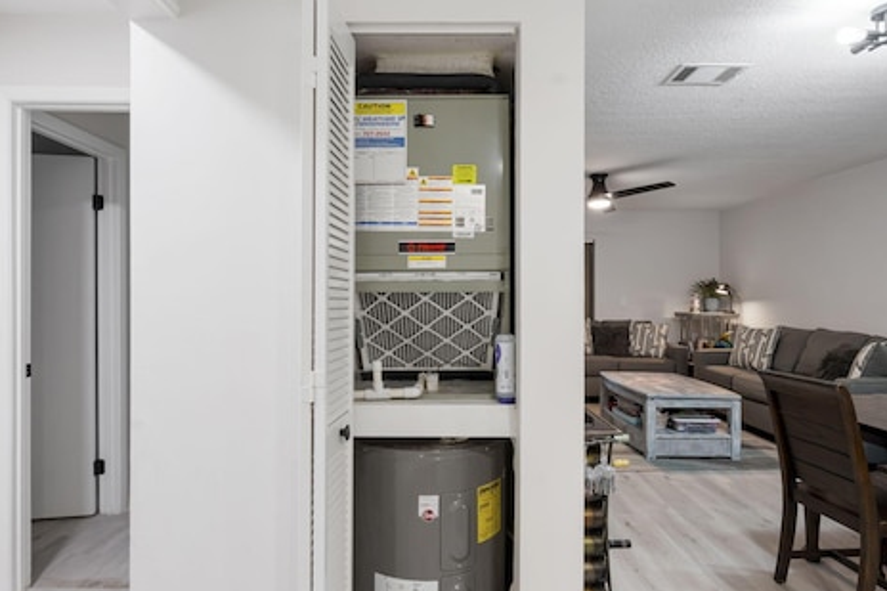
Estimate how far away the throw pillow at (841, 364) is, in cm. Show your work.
Edge pixels: (846, 343), (829, 380)
Real span ≈ 33.2 cm
Span in the image = sqrt((846 - 829)^2 + (380 - 343)^2) = 41 px
Focal length ≈ 590 px
Depth = focal length * real span / span in the image = 590 * 33.2 / 41 = 477.8 cm
